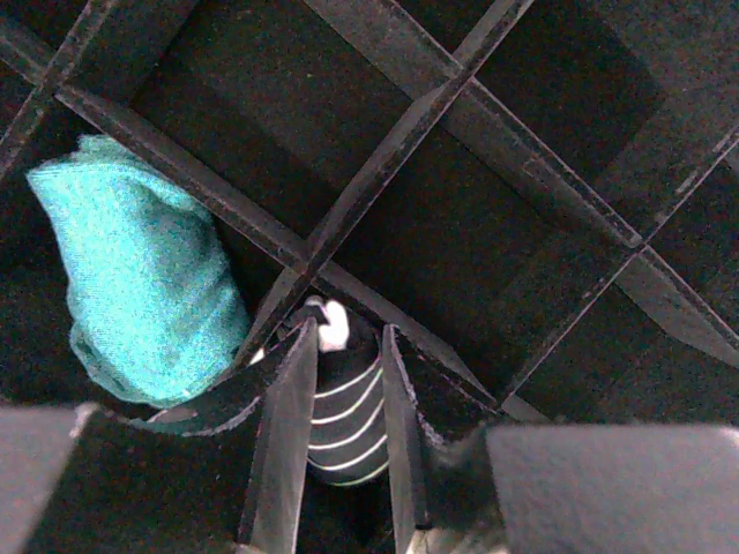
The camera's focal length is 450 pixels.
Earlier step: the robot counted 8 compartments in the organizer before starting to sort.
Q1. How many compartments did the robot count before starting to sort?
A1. The robot counted 8 compartments.

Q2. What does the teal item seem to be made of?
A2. It seems to be made of soft fabric.

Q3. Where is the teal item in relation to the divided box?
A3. In one of its compartments

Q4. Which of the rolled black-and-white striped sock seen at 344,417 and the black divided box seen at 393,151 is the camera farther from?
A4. The rolled black-and-white striped sock.

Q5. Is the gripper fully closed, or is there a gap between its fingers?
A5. The gripper is partly open, with a gap between its fingers.

